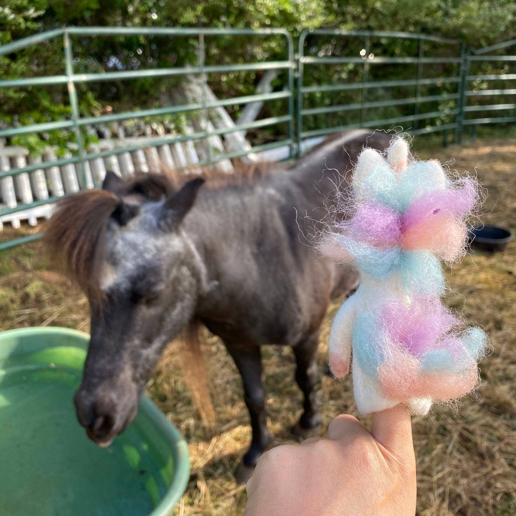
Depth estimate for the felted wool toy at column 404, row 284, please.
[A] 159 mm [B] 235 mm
[B] 235 mm
